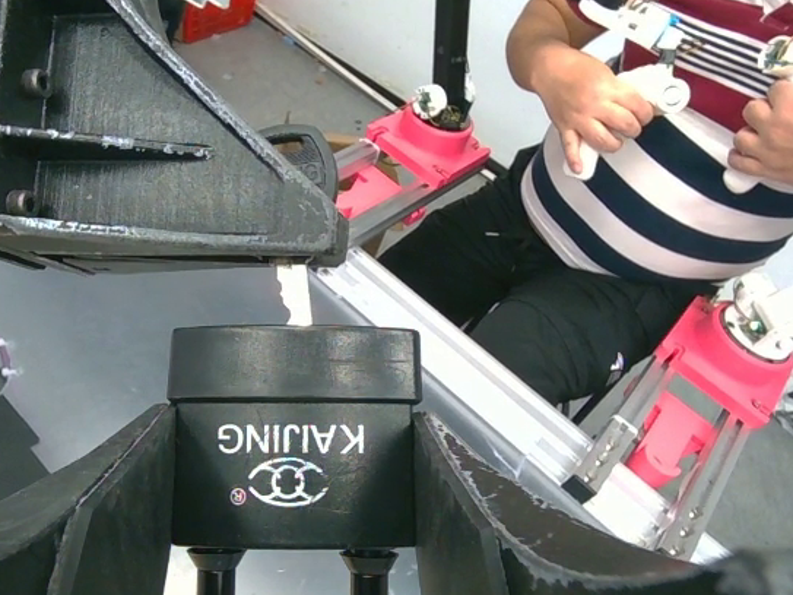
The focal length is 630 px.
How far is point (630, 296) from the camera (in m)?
0.870
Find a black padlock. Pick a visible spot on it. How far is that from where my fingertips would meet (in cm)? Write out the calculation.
Where the fingertips would meet: pixel (295, 420), depth: about 14.8 cm
Black padlock: pixel (291, 395), depth: about 12.9 cm
Forward = object depth - fingertip depth = 12.9 - 14.8 = -1.9 cm
Right of the fingertips: about 0.0 cm
Down from the fingertips: about -0.8 cm
Straight-line distance = sqrt(forward^2 + right^2 + down^2) = sqrt((-1.9)^2 + 0.0^2 + (-0.8)^2) = 2.1 cm
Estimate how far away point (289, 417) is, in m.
0.129
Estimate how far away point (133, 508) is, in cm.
10.3
